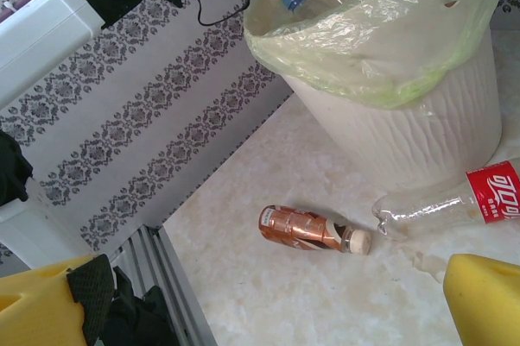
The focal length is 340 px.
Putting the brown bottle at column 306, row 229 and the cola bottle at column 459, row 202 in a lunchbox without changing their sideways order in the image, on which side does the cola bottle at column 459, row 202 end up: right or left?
right
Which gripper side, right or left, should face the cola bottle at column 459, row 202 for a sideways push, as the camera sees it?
right
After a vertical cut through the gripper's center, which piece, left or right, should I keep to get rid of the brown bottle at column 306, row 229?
left
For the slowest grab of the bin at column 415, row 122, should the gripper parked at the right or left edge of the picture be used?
left
